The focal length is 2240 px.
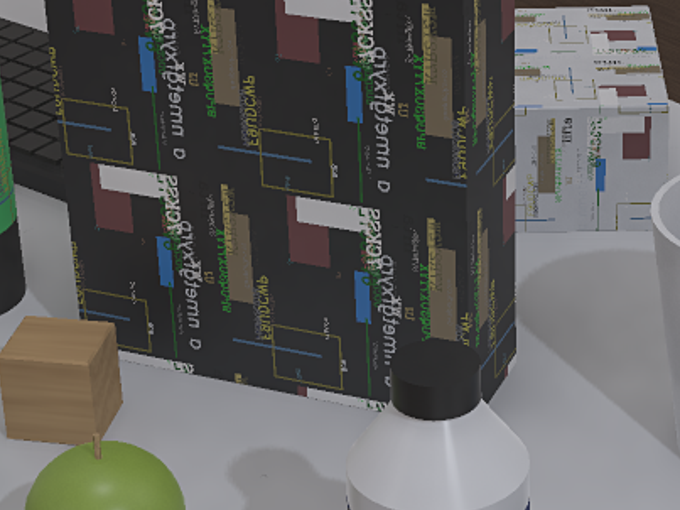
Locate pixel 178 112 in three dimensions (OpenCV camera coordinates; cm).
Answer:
(-6.6, -5.8, 91.3)

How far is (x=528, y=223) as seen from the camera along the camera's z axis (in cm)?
107.5

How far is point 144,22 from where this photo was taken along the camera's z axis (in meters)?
0.900

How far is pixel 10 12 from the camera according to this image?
4.429ft

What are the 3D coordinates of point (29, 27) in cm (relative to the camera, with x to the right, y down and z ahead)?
(-17.9, -13.1, 129.2)

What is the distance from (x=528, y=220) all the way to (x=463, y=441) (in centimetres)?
35.7

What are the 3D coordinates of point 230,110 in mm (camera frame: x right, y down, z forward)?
(-44, -58, 902)

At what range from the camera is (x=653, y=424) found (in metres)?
0.926

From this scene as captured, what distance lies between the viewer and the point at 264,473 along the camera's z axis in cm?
90.7

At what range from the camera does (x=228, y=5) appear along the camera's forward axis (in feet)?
2.886

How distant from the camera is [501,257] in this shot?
0.930 metres

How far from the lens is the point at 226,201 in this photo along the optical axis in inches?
36.39

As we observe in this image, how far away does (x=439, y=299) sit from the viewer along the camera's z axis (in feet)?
2.964
